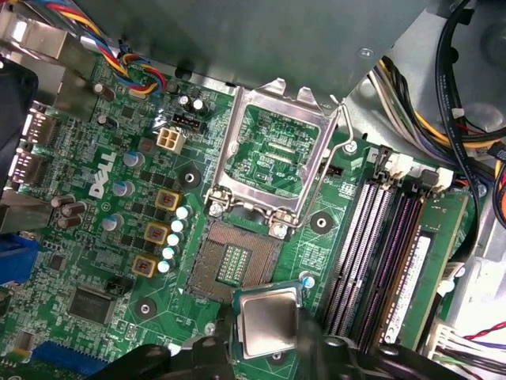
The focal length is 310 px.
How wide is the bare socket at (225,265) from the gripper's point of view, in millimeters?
42 millimeters
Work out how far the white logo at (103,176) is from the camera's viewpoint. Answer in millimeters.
172 millimeters
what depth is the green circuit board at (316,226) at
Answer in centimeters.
17.0 centimeters
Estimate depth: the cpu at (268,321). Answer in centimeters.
15.8 centimeters
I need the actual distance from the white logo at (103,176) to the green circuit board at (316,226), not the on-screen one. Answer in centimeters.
12.0 centimeters
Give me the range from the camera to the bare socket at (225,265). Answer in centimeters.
16.9 centimeters
